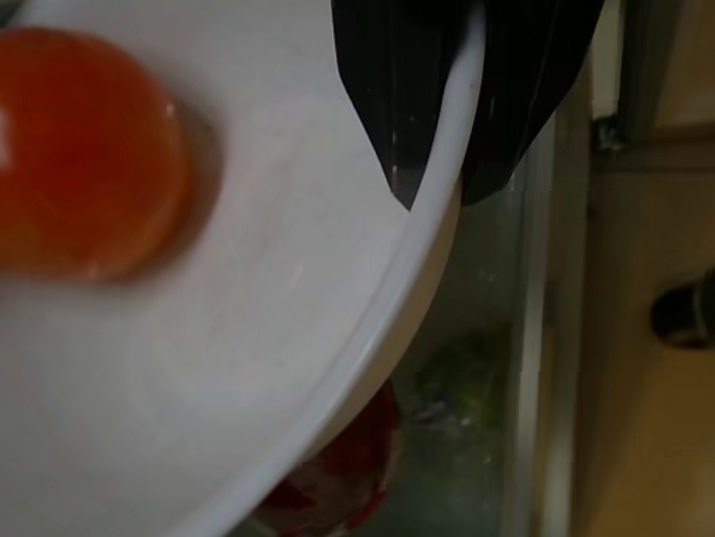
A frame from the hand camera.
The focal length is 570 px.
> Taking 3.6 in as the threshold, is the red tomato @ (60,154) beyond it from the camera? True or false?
true
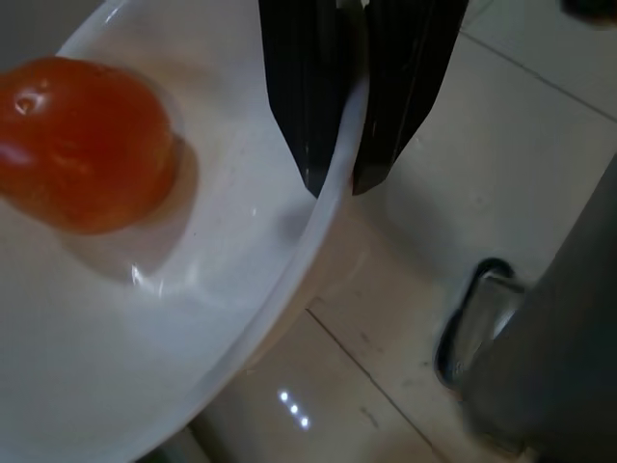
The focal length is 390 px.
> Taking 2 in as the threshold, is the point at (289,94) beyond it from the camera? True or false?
true
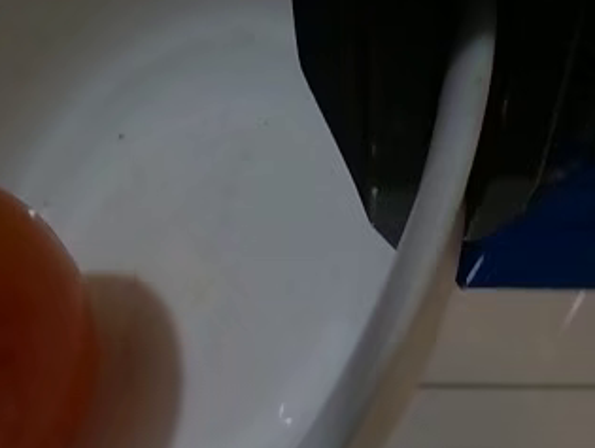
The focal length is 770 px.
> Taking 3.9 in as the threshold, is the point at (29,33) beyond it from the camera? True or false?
true
